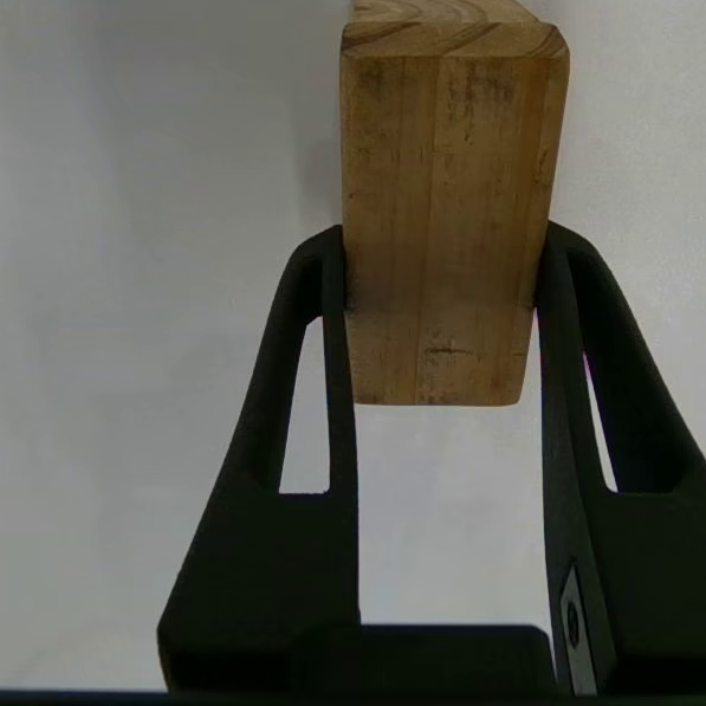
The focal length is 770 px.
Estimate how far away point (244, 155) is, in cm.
18.4
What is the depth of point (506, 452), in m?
0.231
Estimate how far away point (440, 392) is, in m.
0.149
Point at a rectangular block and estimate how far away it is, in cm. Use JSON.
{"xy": [452, 59], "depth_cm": 11.5}
